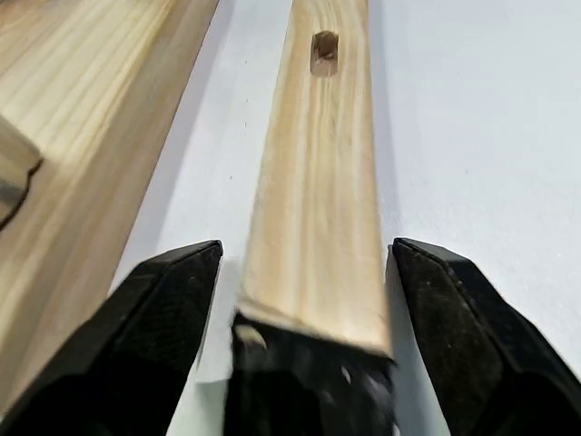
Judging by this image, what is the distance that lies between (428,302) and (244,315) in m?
0.046

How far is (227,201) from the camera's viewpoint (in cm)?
11.5

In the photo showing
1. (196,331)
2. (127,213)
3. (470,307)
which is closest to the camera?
(470,307)

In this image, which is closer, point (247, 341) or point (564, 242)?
point (247, 341)

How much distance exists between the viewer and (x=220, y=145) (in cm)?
13.1

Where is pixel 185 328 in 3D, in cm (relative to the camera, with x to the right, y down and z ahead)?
(-2.9, 2.5, 7.1)

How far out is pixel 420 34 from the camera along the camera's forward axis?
155mm

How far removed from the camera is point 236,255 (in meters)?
0.103

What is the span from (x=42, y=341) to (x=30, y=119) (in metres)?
0.086

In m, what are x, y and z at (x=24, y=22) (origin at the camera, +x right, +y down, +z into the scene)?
(-0.146, -0.110, 0.139)

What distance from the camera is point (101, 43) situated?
12.6cm

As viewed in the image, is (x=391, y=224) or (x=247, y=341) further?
(x=391, y=224)

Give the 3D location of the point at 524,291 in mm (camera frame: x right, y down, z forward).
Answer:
(72, 19, 89)

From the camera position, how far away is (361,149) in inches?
3.92

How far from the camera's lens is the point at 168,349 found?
6.3 centimetres

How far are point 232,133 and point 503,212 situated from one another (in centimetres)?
12.0

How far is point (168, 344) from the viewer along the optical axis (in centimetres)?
6.3

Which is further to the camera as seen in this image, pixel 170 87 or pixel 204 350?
pixel 170 87

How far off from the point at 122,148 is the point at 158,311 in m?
0.074

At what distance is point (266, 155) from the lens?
10.0 cm

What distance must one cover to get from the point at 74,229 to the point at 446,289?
0.333ft

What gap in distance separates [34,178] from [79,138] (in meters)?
0.019

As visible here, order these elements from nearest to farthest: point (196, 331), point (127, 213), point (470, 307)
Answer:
point (470, 307), point (196, 331), point (127, 213)
